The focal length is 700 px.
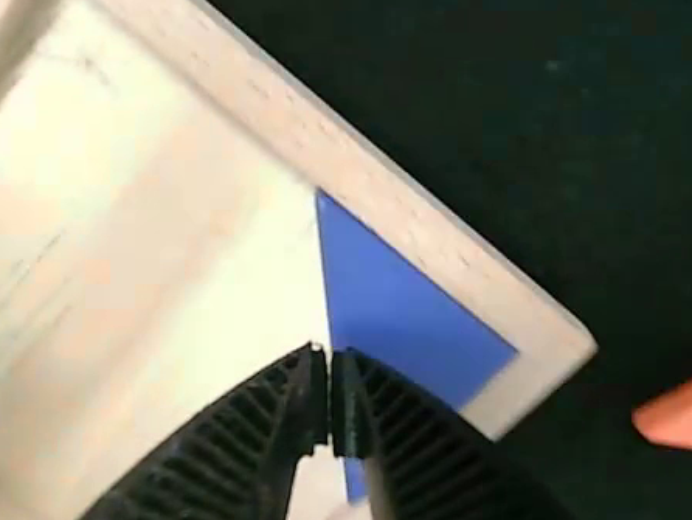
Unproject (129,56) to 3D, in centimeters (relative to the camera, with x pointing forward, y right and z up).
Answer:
(13.1, -3.9, 3.7)

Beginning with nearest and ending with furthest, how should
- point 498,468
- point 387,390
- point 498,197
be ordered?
point 498,468 → point 387,390 → point 498,197

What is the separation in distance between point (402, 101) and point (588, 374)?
2.90 inches

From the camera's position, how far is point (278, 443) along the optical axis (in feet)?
0.352

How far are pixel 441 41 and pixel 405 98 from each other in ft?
0.041

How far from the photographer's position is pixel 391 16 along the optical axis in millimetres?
131

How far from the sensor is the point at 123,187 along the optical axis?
0.144 m

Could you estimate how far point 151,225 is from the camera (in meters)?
0.147

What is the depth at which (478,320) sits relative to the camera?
0.471 ft

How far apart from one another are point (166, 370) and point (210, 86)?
0.212 ft

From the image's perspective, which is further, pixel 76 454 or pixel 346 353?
pixel 76 454

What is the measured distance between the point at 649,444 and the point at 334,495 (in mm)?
75

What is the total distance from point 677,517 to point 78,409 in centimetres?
14.6

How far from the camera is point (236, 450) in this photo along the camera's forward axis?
0.335 feet

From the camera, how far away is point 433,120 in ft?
0.454

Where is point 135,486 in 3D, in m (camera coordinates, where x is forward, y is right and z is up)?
(0.096, -0.028, -0.031)

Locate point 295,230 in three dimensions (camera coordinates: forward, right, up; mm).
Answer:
(145, -10, 6)

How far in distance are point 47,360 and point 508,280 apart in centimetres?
10.2

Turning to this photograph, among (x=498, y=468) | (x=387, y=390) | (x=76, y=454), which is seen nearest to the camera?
(x=498, y=468)

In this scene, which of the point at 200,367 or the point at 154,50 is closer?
the point at 154,50

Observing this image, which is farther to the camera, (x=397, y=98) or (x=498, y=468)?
(x=397, y=98)

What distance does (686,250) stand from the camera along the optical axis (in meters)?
0.146

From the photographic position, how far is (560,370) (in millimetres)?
147
